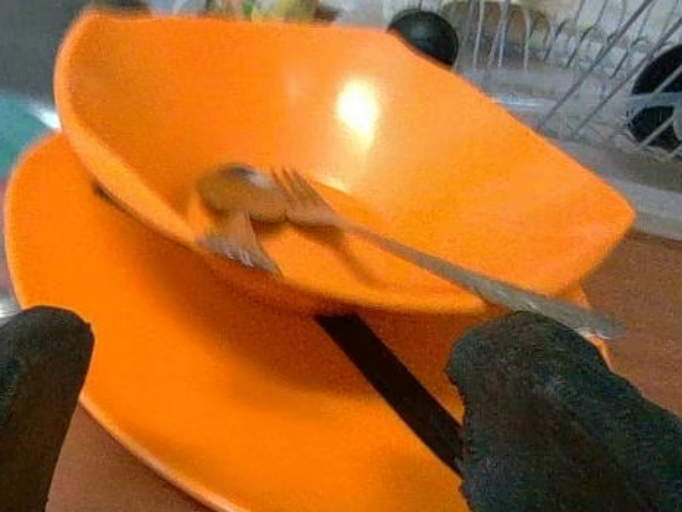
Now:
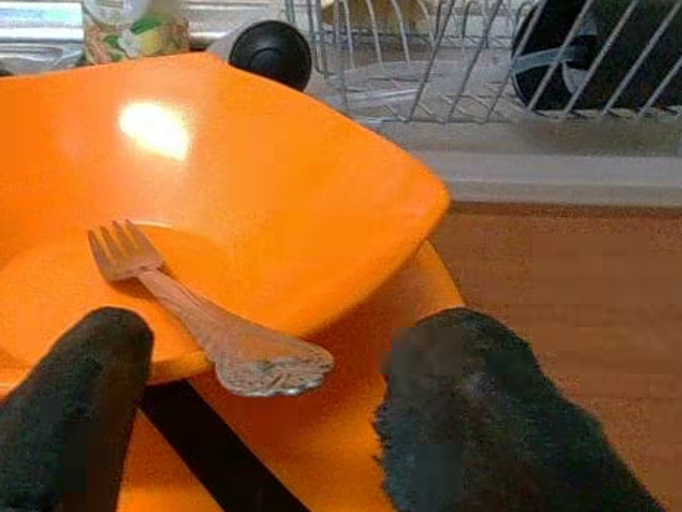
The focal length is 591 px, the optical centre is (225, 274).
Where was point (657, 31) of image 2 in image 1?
out of view
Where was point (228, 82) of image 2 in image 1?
[415, 68]
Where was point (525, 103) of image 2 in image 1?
[638, 137]
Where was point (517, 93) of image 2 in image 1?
[631, 125]
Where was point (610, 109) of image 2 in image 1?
out of view
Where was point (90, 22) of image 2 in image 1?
out of view
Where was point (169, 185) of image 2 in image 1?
[342, 150]
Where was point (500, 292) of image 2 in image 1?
[614, 303]
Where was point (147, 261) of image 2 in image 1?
[331, 216]
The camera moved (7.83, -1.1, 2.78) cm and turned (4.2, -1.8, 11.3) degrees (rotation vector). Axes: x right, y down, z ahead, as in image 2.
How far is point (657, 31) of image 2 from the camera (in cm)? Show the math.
Same point in image 1: out of view, so can't triangulate
Depth ≈ 31.1 cm
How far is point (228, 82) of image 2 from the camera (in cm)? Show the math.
Same point in image 1: (415, 68)
Lens distortion: small
Corrected for the turn = (415, 68) rotated by (-4.2, 1.8, -11.3) degrees = (391, 79)
Shift in x = 391 − 228 = 163 px
Pixels from centre = 391 − 225 = 166 px
Depth = (focal length × move right − pixels from centre × move ahead) ÷ shift = (591 × 7.83 − 166 × 2.78) ÷ 163 = (4627.53 − 461.48) ÷ 163 = 4166.05 ÷ 163 = 25.6 cm
